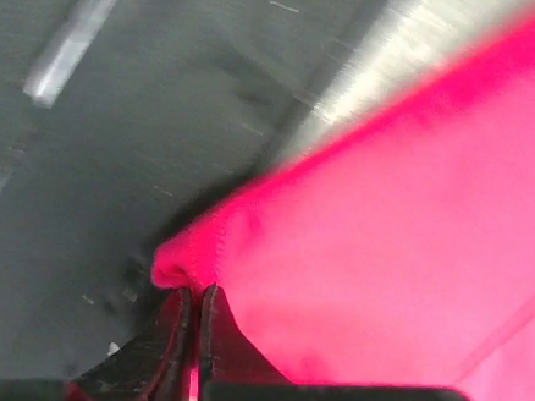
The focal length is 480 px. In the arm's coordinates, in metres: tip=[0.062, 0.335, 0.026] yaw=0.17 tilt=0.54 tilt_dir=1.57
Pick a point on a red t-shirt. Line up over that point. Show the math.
Red t-shirt: pixel (401, 228)
Going straight down, the gripper lands at: (197, 283)
Gap right in the picture ≈ 0.067 m
Gap up in the picture ≈ 0.018 m
Picture right, in the arm's axes = (cos(yaw), sin(yaw)) = (cos(0.17), sin(0.17)) = (0.986, 0.169)
Picture up, in the arm's axes = (-sin(yaw), cos(yaw)) = (-0.169, 0.986)
Move = gap right × picture right + gap up × picture up = 0.067 × (0.986, 0.169) + 0.018 × (-0.169, 0.986) = (0.063, 0.029) m
Goal = tip + move = (0.062, 0.335) + (0.063, 0.029) = (0.125, 0.364) m
Length of the move = √(0.063² + 0.029²) = 0.069 m
Lined up already (within 0.02 m)? 0.069 ≥ 0.02, so no
